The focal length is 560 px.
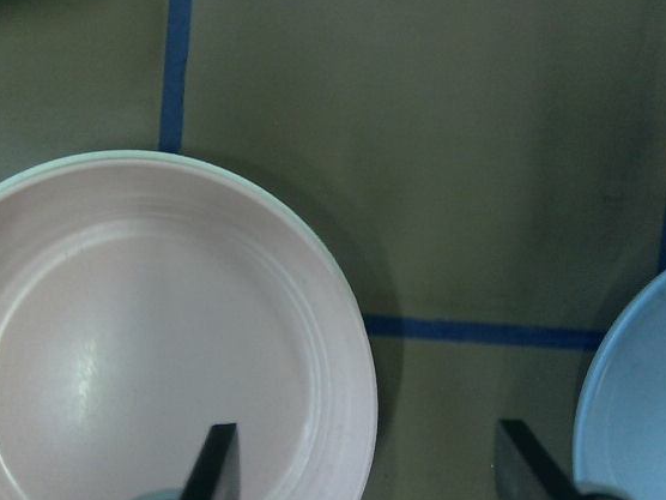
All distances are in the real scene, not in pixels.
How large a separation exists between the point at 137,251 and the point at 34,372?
0.238 feet

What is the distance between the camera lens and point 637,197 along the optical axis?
0.897 ft

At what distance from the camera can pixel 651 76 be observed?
26.8 cm

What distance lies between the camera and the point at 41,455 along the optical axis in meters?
0.252

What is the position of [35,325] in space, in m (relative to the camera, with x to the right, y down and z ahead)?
(-0.134, 0.034, 0.247)

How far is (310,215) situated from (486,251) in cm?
8.7

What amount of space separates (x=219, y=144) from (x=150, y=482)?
16.1cm

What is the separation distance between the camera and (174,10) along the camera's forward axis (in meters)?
0.246

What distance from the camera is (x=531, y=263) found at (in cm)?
27.2

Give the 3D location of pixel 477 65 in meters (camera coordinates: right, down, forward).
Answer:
(0.067, -0.086, 0.260)

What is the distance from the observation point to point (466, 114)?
0.860 ft

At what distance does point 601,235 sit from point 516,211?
0.045 metres

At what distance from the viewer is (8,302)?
0.242 m

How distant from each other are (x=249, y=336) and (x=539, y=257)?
14.4cm

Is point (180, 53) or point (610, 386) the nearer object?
point (180, 53)

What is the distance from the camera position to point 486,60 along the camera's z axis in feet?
0.855

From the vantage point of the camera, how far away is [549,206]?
270 mm

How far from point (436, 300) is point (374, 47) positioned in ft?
0.401

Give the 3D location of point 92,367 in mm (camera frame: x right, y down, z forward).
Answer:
(-110, 54, 252)

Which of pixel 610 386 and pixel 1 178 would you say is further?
pixel 610 386
